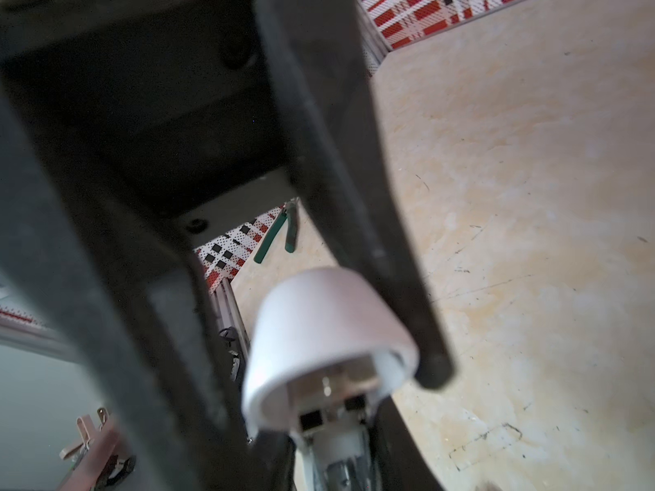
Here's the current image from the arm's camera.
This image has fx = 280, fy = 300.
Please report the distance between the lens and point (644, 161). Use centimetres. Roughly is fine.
23 centimetres.
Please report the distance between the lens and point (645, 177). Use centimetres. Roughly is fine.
22 centimetres.
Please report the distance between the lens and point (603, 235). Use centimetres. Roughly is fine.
22 centimetres.
